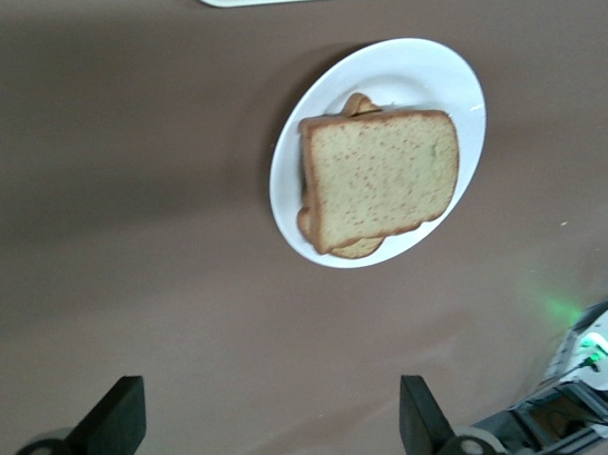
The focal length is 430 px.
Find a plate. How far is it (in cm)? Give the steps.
Location: (439, 61)
Edges: (297, 253), (456, 54)
Size in pixels = √((456 − 297)² + (253 − 54)²) = 255 px
Physical size ≈ 22.1 cm
Depth = focal length × physical size ÷ size in pixels = 430 × 22.1 ÷ 255 = 37.3 cm
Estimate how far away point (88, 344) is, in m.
0.394
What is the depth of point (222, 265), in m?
0.413
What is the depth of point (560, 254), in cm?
67.0
